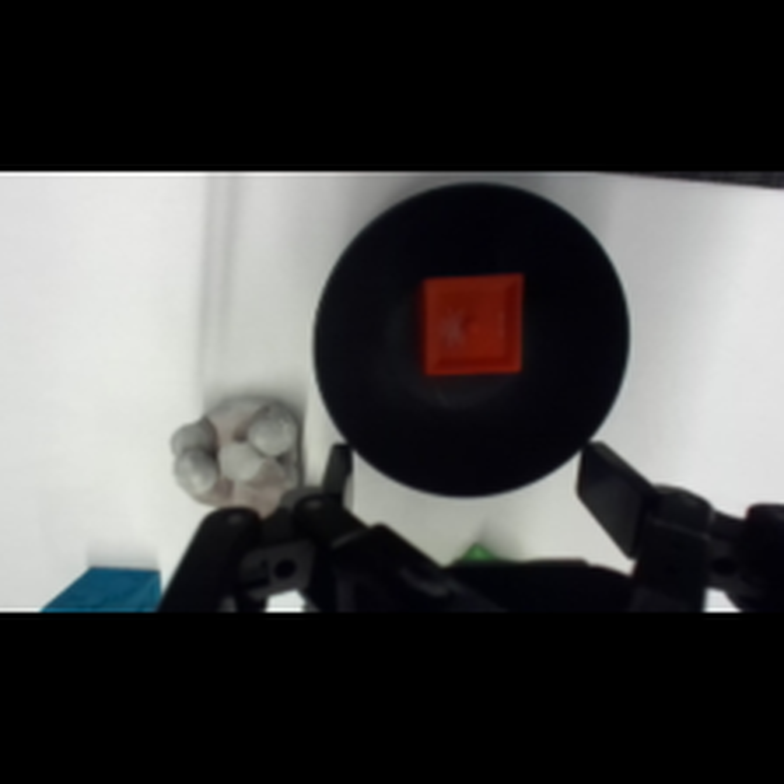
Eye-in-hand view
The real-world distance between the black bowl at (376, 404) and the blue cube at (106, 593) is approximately 23.8 cm.
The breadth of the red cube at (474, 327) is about 5.9 cm.
